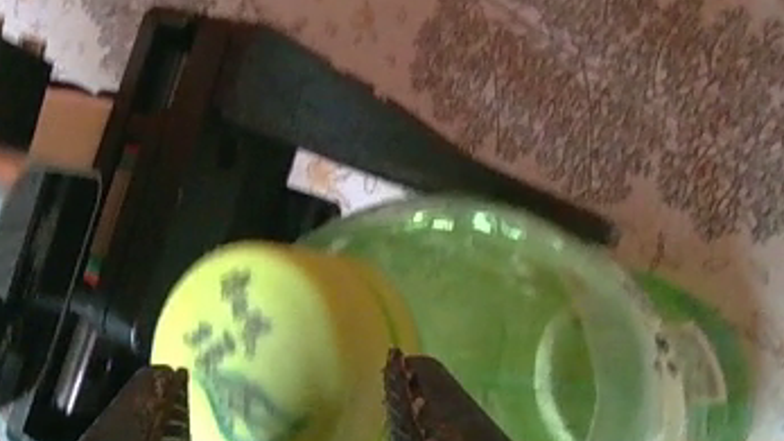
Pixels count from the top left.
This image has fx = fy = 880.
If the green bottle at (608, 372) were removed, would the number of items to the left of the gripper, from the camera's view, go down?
No.
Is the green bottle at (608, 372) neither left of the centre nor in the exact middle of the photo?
Yes.
